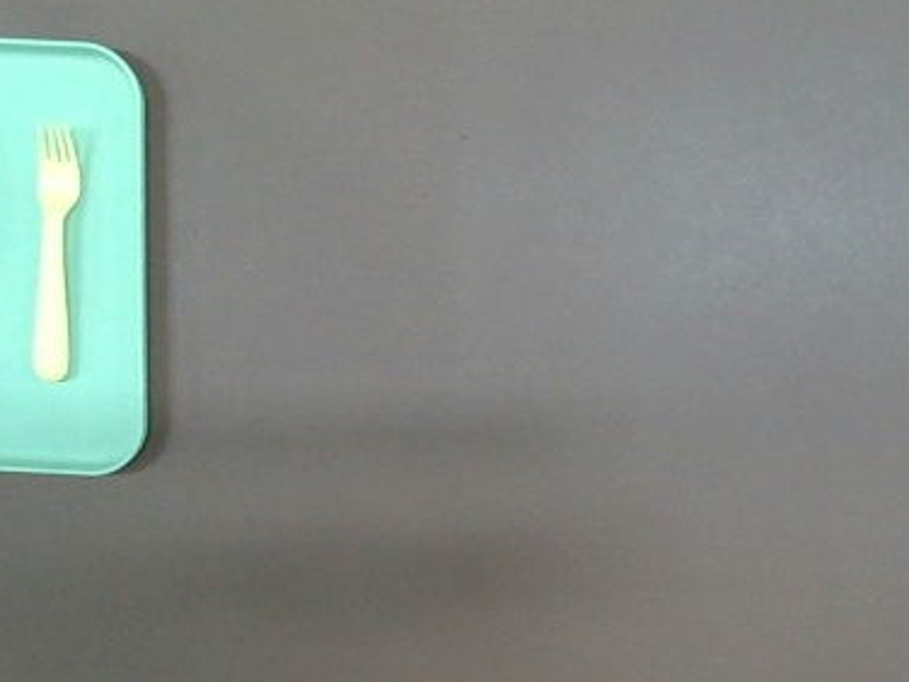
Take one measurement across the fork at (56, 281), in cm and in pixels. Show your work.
Actual size ≈ 15.7 cm
Opposite edges: (55, 381), (60, 127)
Size in the image = √((60 − 55)² + (381 − 127)²) = 254 px
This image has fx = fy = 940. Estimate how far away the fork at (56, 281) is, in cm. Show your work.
Distance = focal length × actual size ÷ size in the image = 940 × 15.7 ÷ 254 = 58.1 cm
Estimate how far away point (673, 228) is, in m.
0.57
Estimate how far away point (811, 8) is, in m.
0.55
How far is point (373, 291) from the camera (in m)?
0.58
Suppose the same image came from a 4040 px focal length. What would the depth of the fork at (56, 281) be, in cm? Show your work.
Distance = focal length × actual size ÷ size in the image = 4040 × 15.7 ÷ 254 = 249.7 cm
